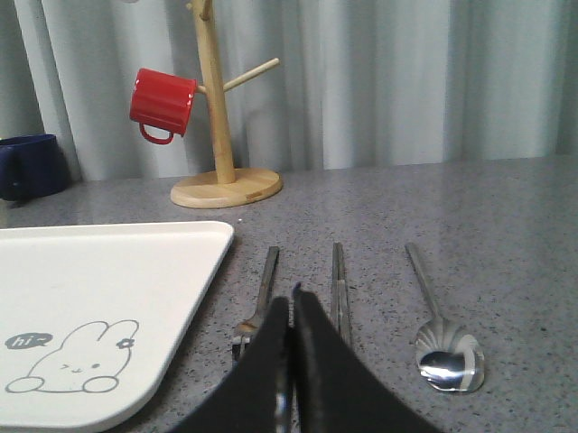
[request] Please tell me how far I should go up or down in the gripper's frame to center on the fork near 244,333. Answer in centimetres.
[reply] 9.9 cm down.
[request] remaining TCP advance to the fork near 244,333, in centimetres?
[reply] ~13.1 cm.
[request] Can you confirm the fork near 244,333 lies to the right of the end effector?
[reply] No.
